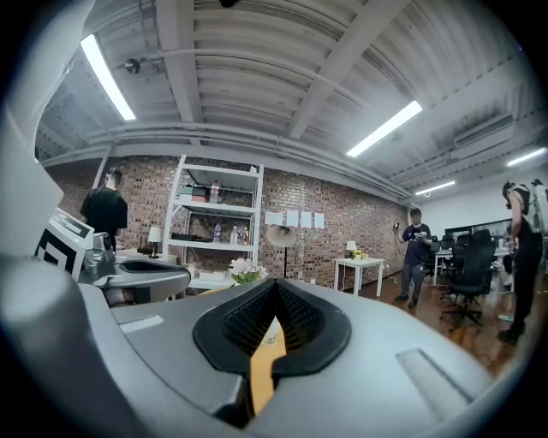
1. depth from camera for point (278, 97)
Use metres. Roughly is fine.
1.41
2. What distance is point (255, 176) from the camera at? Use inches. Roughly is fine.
57
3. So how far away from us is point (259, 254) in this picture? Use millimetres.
1923
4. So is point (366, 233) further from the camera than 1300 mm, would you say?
yes
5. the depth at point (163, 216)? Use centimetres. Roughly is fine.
157
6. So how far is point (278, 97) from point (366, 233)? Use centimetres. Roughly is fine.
321
